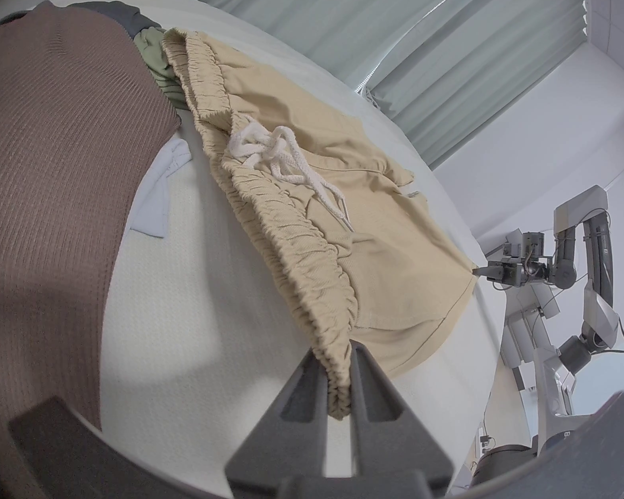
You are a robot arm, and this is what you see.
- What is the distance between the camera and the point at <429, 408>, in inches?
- 5.7 inches
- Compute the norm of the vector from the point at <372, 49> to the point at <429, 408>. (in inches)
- 58.5 inches
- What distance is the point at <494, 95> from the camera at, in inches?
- 42.2 inches
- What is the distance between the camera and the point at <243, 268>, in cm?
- 12.4 centimetres
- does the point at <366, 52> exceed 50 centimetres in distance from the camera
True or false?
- True
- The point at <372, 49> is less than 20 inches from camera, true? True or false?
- False
